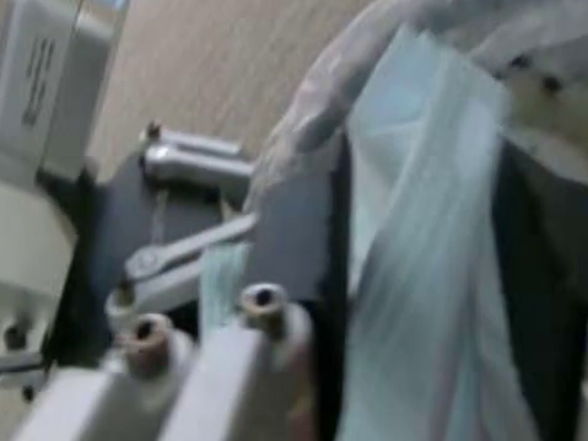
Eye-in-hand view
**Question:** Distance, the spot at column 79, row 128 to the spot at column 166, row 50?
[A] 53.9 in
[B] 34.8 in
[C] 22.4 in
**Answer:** [A]

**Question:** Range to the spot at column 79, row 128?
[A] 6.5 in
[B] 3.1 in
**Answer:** [A]

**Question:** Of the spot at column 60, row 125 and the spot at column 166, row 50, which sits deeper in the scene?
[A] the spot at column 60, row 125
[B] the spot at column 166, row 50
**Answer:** [B]

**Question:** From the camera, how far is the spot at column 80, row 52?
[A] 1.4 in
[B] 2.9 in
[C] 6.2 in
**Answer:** [C]

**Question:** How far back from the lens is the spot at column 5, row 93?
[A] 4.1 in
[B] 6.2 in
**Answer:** [B]

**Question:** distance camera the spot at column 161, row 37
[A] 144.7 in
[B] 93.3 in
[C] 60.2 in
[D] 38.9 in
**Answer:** [C]

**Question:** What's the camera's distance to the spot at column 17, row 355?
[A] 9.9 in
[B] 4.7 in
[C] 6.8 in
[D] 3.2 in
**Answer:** [C]

